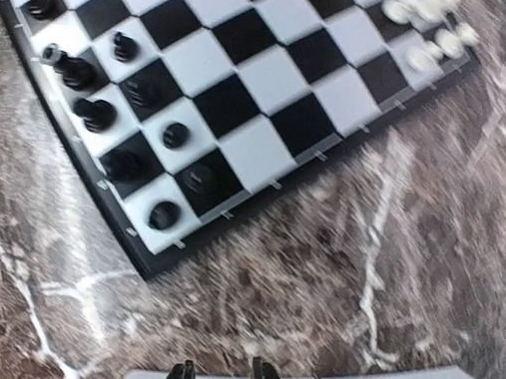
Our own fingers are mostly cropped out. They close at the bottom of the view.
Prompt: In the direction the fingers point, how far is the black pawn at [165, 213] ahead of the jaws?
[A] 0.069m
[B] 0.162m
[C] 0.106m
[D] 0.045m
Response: [C]

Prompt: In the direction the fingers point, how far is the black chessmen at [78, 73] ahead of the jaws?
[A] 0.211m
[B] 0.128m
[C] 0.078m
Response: [B]

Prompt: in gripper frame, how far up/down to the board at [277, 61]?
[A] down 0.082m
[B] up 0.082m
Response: [B]

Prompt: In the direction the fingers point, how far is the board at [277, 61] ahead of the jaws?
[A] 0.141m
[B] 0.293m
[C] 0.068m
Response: [A]

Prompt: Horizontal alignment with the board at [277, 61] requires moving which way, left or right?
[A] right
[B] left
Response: [A]

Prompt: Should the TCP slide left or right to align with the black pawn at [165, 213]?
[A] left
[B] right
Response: [A]

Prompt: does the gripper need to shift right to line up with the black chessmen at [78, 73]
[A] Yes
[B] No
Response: [B]

